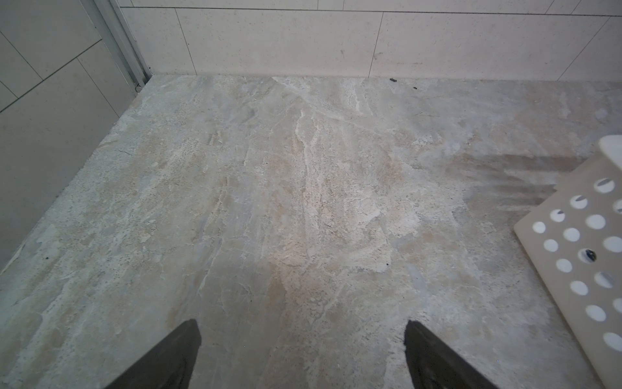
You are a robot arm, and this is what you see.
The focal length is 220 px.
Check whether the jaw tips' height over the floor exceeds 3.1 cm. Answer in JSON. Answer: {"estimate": true}
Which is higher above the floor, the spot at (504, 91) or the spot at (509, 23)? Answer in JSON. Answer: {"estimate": "spot at (509, 23)"}
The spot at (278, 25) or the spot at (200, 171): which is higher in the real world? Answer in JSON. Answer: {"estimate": "spot at (278, 25)"}
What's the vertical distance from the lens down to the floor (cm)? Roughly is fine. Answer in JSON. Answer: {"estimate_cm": 17}
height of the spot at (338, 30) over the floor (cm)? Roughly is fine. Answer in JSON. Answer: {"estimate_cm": 5}
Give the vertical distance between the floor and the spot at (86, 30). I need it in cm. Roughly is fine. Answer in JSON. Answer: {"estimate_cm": 6}
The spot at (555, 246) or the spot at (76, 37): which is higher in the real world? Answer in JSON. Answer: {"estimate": "spot at (76, 37)"}
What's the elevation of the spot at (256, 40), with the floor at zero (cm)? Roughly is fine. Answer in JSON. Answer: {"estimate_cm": 4}
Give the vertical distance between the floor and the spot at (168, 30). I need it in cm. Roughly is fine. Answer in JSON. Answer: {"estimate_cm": 5}
